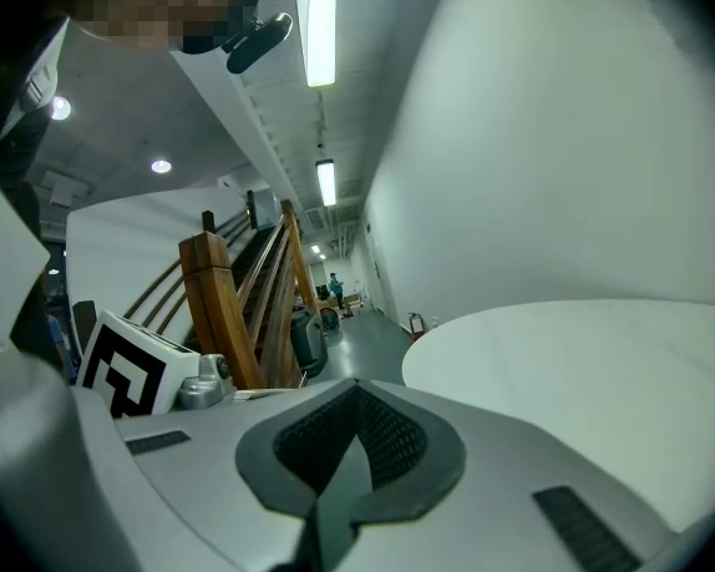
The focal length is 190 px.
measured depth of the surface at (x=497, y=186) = 61.6 cm.
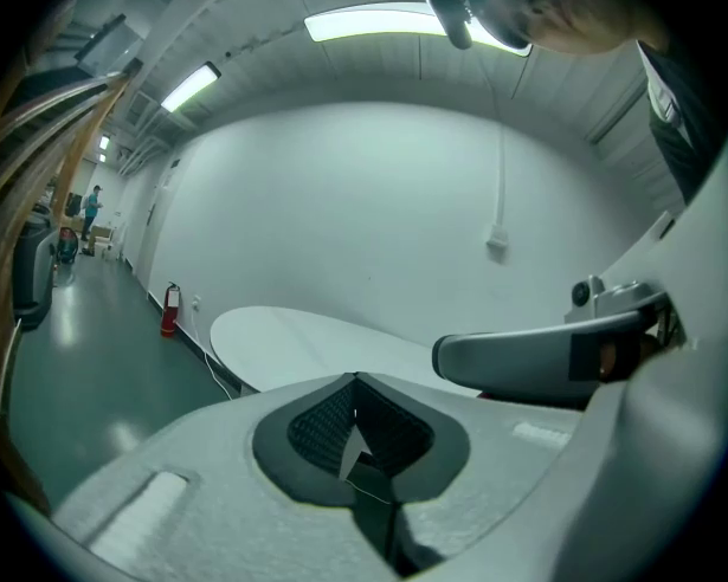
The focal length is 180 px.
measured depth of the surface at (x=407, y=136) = 82.0 cm.
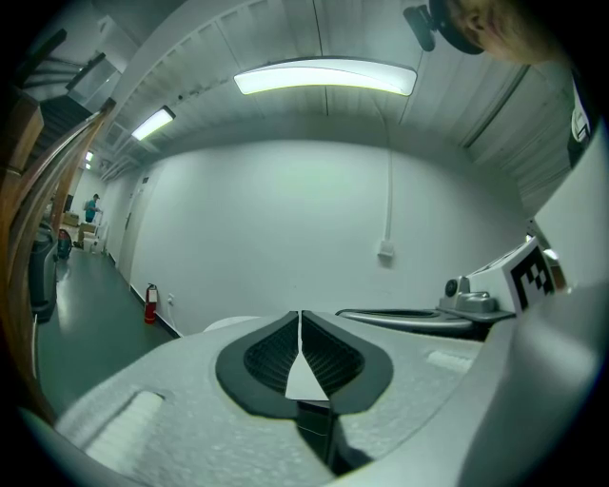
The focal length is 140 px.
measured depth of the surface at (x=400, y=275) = 82.9 cm.
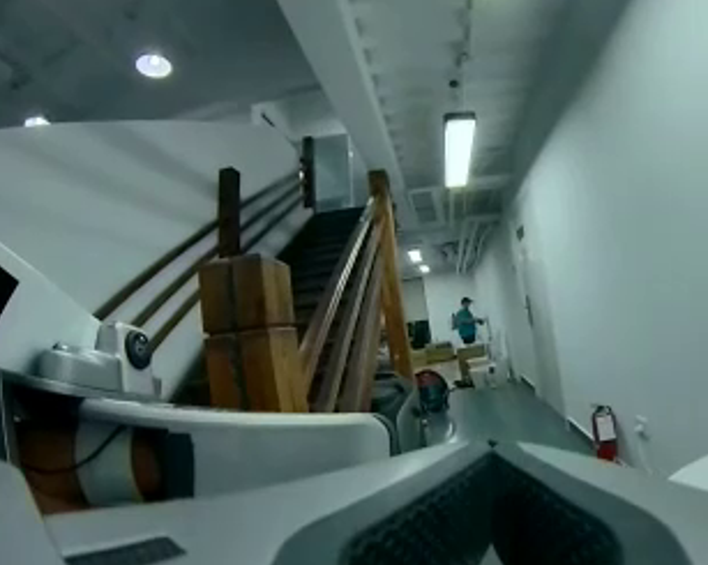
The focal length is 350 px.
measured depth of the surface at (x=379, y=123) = 228.1 cm.
